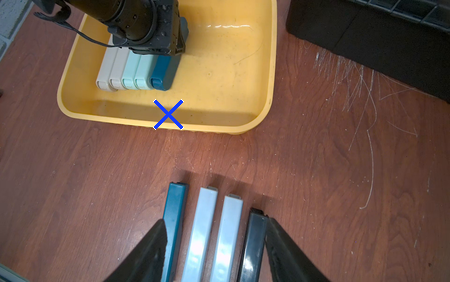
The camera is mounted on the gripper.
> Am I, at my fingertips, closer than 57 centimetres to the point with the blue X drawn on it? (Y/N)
Y
